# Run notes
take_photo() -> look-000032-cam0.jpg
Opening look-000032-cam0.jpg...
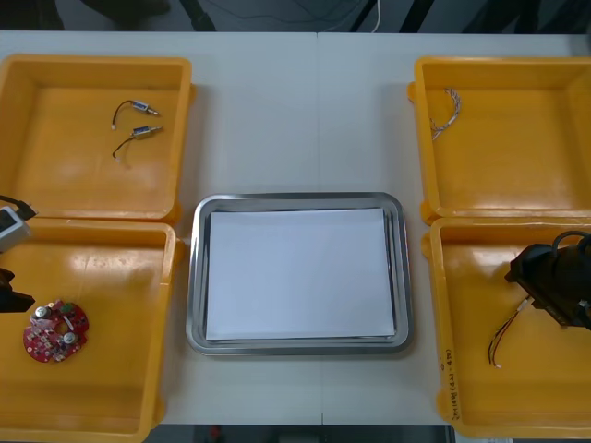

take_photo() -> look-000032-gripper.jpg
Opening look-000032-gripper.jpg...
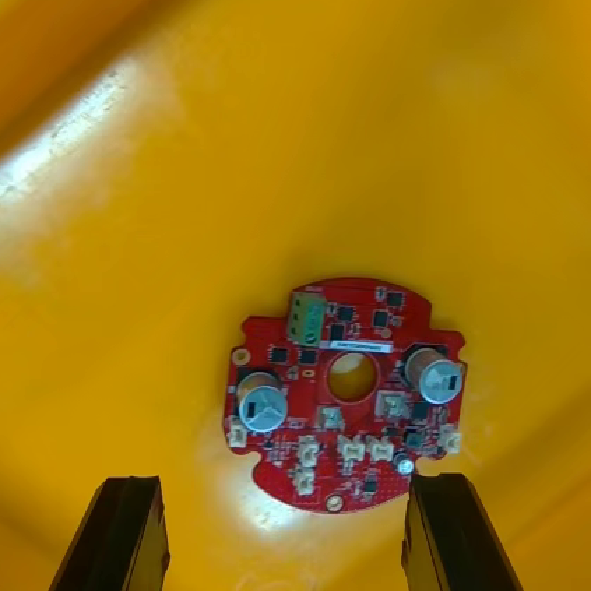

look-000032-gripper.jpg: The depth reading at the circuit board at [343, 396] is twenty-one centimetres.
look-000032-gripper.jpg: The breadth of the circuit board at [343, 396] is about nine centimetres.
